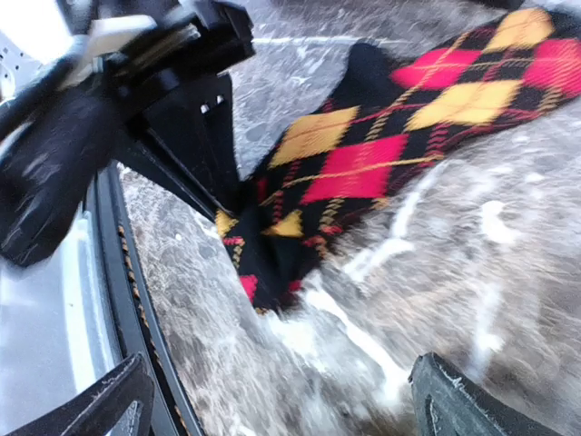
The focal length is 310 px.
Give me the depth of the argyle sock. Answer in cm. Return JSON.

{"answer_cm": 14}

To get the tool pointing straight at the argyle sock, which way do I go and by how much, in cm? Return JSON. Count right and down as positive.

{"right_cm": 6, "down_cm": -7}

